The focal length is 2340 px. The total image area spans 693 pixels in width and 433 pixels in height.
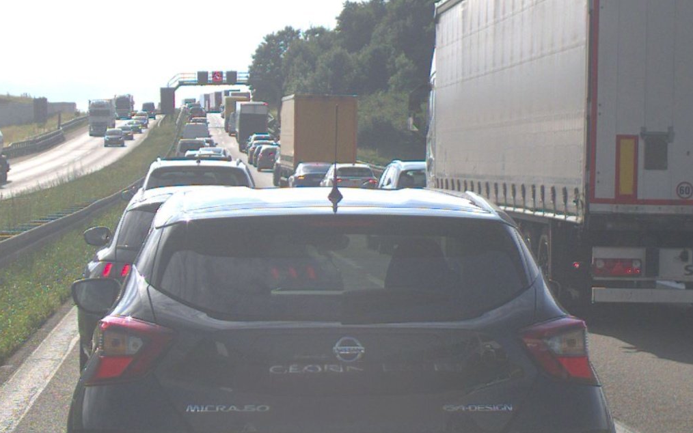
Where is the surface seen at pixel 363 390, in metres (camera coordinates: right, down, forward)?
(0.05, 0.53, 7.13)

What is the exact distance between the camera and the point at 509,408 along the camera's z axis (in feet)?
23.3

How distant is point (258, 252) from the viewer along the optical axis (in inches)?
284

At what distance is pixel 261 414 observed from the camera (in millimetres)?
7051

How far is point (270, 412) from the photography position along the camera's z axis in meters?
6.74

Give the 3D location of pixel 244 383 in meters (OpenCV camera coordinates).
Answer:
(-0.31, 0.50, 7.11)

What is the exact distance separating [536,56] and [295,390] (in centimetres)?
1891

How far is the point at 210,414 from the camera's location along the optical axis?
23.4ft

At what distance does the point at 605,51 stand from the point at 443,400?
14.1m

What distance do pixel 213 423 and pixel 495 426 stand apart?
0.84m

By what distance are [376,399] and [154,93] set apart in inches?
45.5

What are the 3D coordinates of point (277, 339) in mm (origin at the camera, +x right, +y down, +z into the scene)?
(-209, 370, 7063)

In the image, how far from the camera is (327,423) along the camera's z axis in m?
7.04

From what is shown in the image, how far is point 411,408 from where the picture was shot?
715cm

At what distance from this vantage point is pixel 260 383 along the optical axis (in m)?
7.15

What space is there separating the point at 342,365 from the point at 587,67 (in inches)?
596

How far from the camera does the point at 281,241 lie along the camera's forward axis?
719 cm
